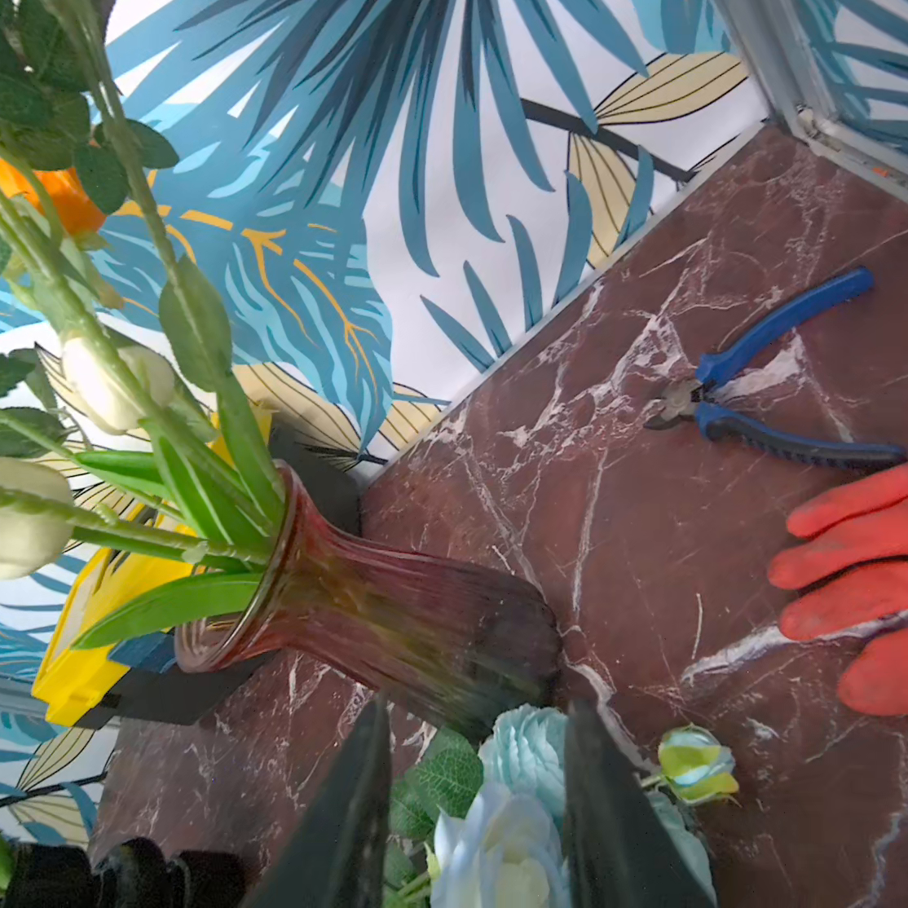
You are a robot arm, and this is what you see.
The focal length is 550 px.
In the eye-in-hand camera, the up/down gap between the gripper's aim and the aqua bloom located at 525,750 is 0.194 m down.
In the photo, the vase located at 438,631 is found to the left of the gripper.
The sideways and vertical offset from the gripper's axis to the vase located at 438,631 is 0.020 m left and 0.150 m down.
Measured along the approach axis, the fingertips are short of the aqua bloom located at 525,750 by 0.125 m.
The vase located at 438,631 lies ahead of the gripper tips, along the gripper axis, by 0.159 m.
